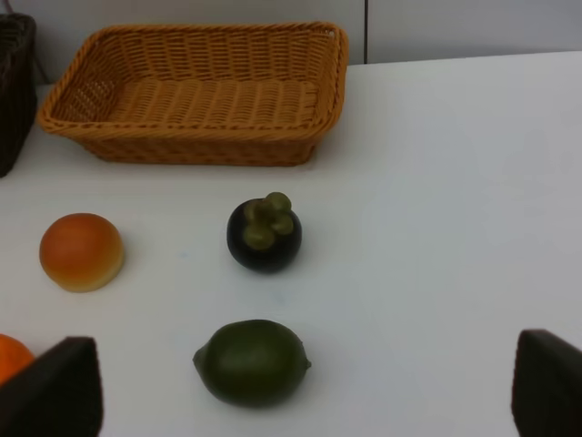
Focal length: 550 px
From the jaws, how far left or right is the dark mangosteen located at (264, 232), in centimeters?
1.6cm to the left
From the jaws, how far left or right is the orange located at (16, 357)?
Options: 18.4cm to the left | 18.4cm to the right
18.4cm to the left
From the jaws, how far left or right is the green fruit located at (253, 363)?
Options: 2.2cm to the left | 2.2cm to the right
2.2cm to the left
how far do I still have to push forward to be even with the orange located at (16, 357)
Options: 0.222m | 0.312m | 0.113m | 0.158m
0.222m
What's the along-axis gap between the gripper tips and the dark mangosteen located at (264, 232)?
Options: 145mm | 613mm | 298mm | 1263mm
298mm
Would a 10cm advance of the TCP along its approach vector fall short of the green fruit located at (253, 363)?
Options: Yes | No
Yes
